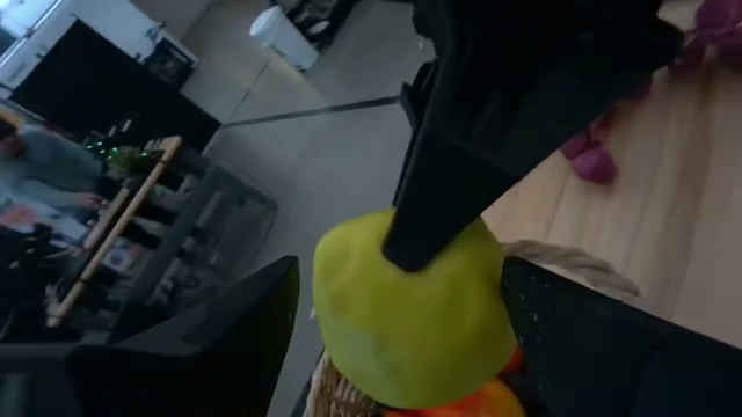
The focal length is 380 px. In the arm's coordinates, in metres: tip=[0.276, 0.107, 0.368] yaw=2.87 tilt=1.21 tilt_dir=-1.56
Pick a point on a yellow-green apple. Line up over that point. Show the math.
Yellow-green apple: pixel (405, 313)
Where the gripper would land: (423, 290)
Gap right in the image ≈ -0.008 m
Gap up in the image ≈ -0.004 m
Image right, in the arm's axes = (cos(yaw), sin(yaw)) = (cos(2.87), sin(2.87)) = (-0.963, 0.268)
Image up, in the arm's axes = (-sin(yaw), cos(yaw)) = (-0.268, -0.963)
Move = gap right · image right + gap up · image up = -0.008 · (-0.963, 0.268) + (-0.004) · (-0.268, -0.963) = (0.009, 0.002) m
Target = tip + move = (0.276, 0.107) + (0.009, 0.002) = (0.285, 0.109) m
Distance to move = √(0.009² + 0.002²) = 0.009 m
Lined up to begin with (within 0.02 m)? 0.009 < 0.02, so yes
